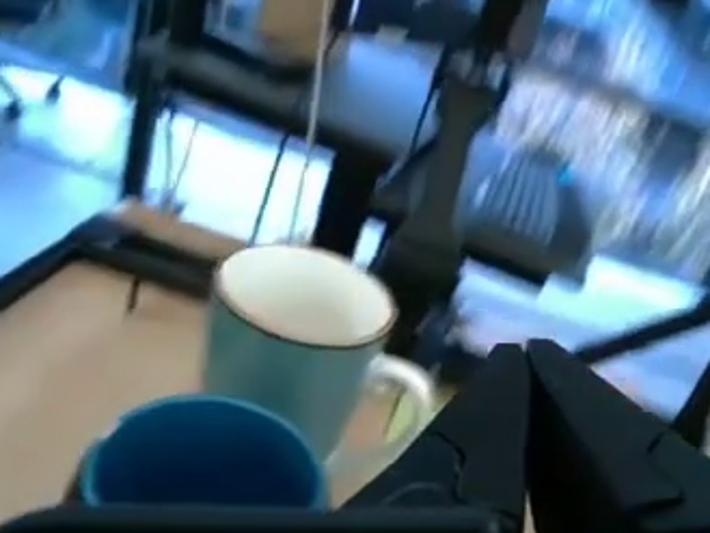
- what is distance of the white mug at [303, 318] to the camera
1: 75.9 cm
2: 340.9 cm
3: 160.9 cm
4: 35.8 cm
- 4: 35.8 cm
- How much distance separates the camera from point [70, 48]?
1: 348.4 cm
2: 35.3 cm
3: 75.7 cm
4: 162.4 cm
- 1: 348.4 cm
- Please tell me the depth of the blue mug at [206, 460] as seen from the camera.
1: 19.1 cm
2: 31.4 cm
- 2: 31.4 cm
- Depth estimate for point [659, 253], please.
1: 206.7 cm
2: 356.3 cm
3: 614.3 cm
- 2: 356.3 cm
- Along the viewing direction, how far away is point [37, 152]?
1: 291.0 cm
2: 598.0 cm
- 1: 291.0 cm
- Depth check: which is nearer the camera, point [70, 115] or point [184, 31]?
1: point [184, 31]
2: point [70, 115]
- 1: point [184, 31]
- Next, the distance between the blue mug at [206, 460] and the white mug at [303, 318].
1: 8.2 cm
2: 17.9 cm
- 1: 8.2 cm
